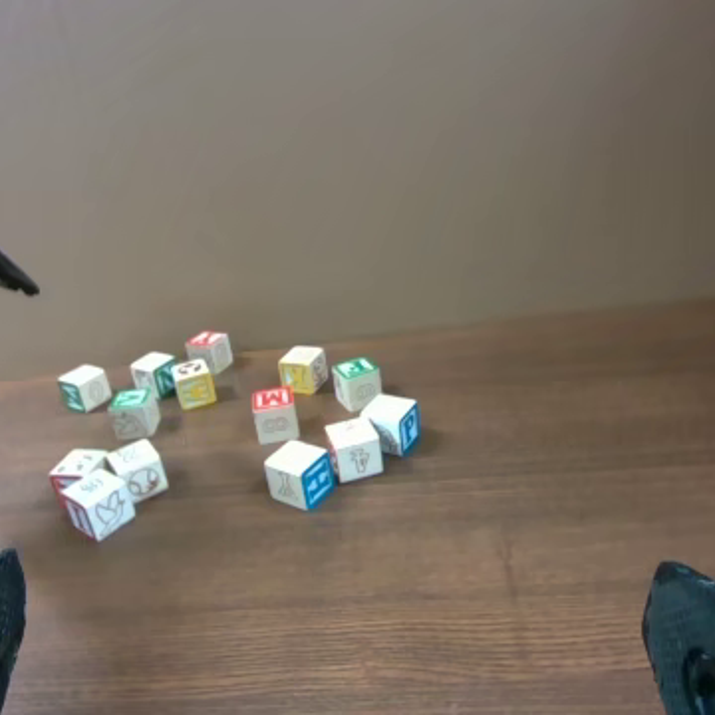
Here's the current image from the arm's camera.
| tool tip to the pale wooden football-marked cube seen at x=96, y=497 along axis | 25.7 centimeters |
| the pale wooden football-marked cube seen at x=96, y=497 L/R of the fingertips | Left |
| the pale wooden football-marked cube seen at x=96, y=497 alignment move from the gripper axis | Left: 15.2 centimeters / down: 17.8 centimeters |
